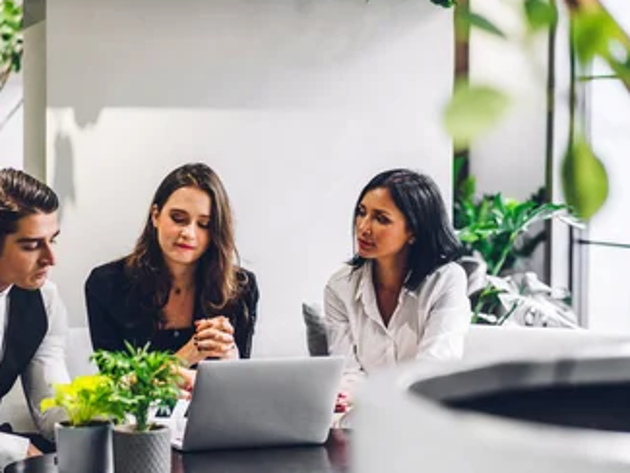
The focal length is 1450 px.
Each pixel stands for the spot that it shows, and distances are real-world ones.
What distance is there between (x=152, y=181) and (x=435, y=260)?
109 centimetres

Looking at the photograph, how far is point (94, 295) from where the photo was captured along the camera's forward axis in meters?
4.33

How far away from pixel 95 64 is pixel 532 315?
2.33 m

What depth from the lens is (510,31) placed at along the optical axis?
52cm

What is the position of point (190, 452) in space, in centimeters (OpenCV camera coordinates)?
(-29, 51, 341)

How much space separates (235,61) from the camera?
5.12 metres

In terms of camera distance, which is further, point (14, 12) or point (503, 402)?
point (14, 12)

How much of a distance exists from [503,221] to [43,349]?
3.07 m

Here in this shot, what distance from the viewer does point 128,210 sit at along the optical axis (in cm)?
496

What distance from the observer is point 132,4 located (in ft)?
16.1

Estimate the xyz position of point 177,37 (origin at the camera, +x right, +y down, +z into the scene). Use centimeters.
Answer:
(-48, -69, 501)

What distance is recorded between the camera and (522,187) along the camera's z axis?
288 inches

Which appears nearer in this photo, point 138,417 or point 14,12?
point 138,417

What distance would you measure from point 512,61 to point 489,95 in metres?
7.10

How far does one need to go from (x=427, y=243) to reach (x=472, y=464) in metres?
4.00

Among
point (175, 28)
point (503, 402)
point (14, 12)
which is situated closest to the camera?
point (503, 402)

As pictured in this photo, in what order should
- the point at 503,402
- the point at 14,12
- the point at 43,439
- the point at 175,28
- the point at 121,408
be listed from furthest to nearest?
the point at 14,12 → the point at 175,28 → the point at 43,439 → the point at 121,408 → the point at 503,402

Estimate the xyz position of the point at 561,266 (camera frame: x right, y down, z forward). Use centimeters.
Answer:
(120, 15, 712)

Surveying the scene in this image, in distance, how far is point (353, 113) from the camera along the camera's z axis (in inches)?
208

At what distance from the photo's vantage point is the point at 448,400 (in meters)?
0.66

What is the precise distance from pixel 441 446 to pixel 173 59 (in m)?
4.58

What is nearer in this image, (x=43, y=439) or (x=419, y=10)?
(x=43, y=439)

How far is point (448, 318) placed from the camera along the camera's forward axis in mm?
4326
